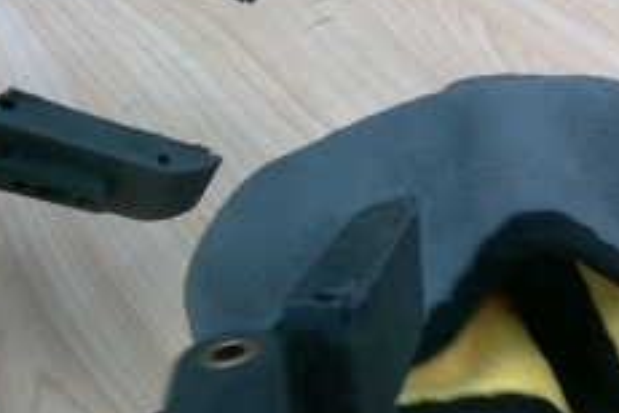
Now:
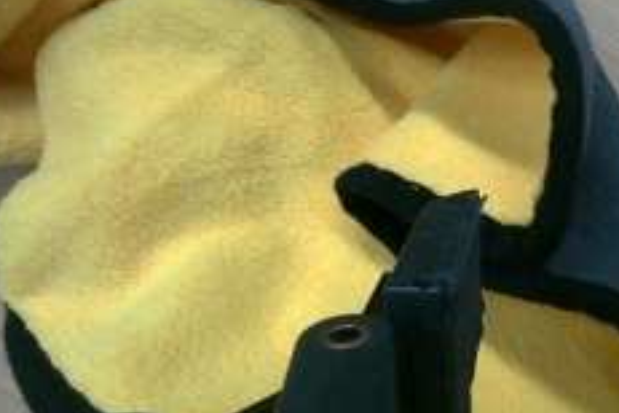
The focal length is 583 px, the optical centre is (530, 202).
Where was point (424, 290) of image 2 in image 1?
on the gripper
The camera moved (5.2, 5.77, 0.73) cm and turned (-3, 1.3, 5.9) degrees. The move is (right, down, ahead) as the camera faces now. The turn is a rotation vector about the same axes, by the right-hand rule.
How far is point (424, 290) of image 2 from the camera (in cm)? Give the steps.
Same point in image 1: it moves with the camera, so can't triangulate
Estimated depth ~ 7.3 cm
